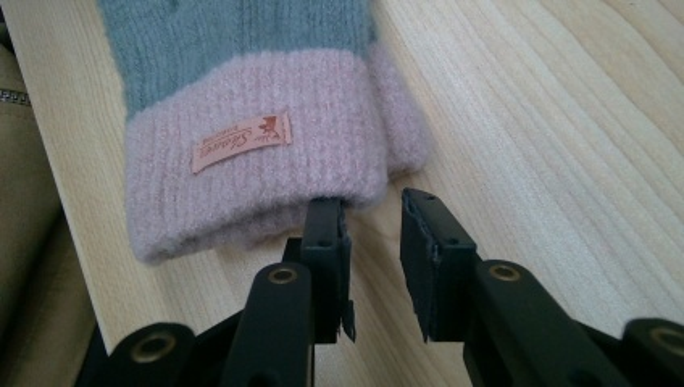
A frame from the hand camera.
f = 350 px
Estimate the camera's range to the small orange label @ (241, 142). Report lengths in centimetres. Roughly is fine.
11 cm
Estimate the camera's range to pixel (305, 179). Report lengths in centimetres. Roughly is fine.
10 cm
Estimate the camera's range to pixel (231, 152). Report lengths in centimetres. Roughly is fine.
11 cm
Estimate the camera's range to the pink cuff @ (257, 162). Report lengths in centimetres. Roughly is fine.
11 cm
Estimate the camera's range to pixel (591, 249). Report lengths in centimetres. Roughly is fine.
12 cm
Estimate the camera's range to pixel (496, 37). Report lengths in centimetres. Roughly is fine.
14 cm
